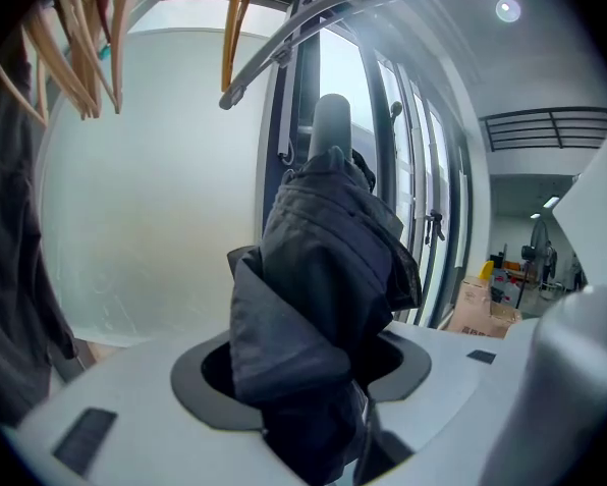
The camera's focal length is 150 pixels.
Euclidean the point at (x=222, y=275)–the point at (x=249, y=210) (mm): 194
the point at (x=249, y=210) depth estimate (mm): 398
camera range gap the point at (x=372, y=160) over the point at (x=166, y=295) (mm): 234
the point at (x=225, y=240) camera distance (mm): 381
depth reading for the point at (x=222, y=275) (mm): 389
the point at (x=285, y=151) observed depth (mm): 321
